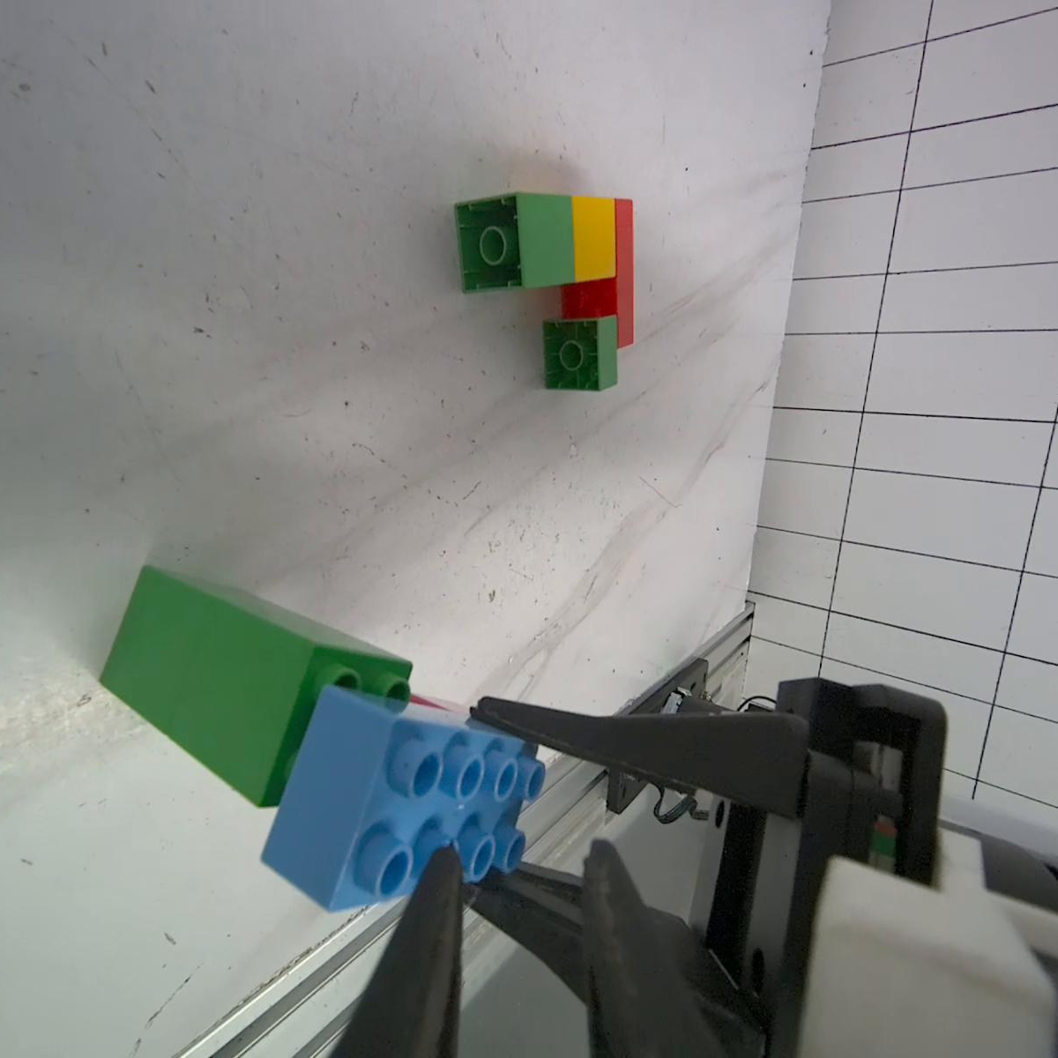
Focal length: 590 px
If the blue brick at (403, 784) were picked up and set down at the green cube at (579, 343), which way would it have moved across the image: left or right? Return JSON.
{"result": "right"}

Measured from the green cube at (579, 343), is the blue brick at (403, 784) up or down in the camera frame? Return JSON.
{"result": "down"}

Is the green cube at (579, 343) too wide to fit in a gripper that opens to 90 millimetres? Return JSON.
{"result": false}

